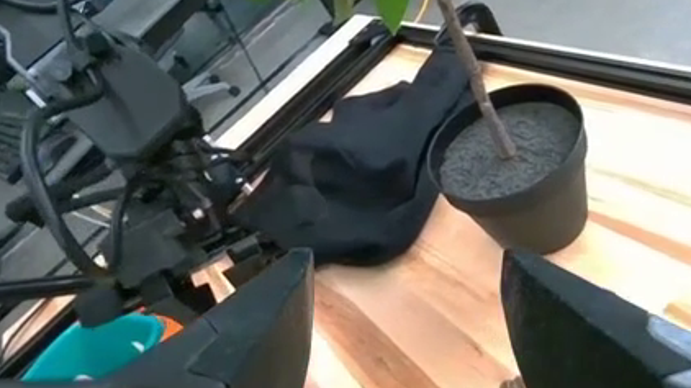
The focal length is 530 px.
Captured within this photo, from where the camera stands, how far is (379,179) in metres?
0.548

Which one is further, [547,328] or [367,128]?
[367,128]

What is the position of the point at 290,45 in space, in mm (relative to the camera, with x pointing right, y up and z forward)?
(-341, 936, 3319)

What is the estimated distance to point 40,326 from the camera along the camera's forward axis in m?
0.766

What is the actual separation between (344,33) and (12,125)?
90.1 cm

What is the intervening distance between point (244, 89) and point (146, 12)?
207.3 centimetres

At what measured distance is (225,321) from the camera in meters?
0.074

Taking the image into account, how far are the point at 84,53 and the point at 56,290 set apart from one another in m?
0.418

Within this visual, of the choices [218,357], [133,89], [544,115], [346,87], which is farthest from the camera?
[346,87]

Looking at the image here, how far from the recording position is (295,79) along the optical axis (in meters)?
0.884

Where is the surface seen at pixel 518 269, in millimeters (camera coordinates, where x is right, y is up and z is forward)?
(31, -14, 95)

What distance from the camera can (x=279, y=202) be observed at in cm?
61.1

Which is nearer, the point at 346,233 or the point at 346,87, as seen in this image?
the point at 346,233

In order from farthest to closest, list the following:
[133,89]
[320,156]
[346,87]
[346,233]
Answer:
[346,87]
[320,156]
[346,233]
[133,89]

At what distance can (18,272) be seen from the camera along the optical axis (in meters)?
3.182

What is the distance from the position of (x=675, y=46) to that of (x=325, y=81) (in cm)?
147.3

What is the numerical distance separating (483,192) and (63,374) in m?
0.450

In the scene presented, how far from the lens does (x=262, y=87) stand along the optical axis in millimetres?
3112

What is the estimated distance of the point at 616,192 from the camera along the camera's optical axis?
0.429 metres

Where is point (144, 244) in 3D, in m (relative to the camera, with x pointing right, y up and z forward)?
(-0.135, -0.034, 0.362)

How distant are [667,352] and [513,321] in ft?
0.118

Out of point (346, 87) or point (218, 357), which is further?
point (346, 87)

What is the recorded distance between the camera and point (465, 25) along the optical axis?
2.276 feet
